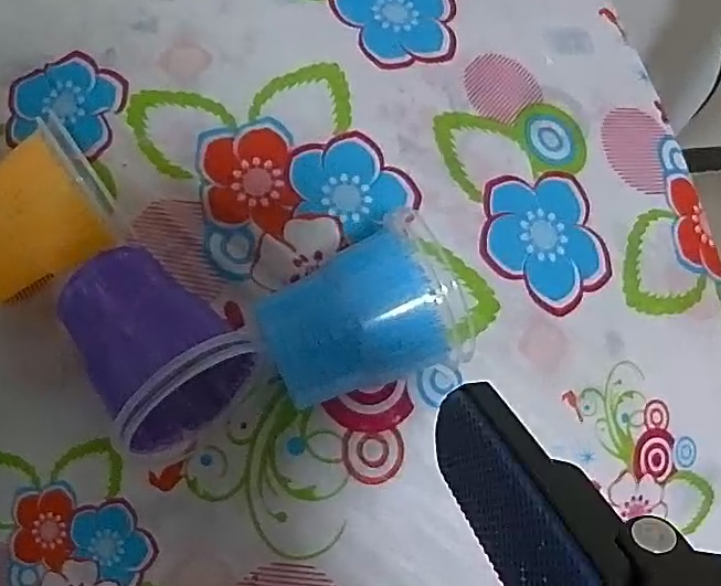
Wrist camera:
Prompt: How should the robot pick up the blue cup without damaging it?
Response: Grip it gently around its sides so the thin plastic doesn't get crushed.

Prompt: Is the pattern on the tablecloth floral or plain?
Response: Floral

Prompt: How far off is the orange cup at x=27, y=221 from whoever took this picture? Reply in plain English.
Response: Relative to the camera, the orange cup at x=27, y=221 sits at a depth of 0.273 metres.

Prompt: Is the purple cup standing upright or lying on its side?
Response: Sideways

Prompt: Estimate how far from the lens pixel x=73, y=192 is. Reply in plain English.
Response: The distance from the camera to pixel x=73, y=192 is 0.274 metres.

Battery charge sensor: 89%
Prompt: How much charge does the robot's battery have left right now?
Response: The battery is at 89%.

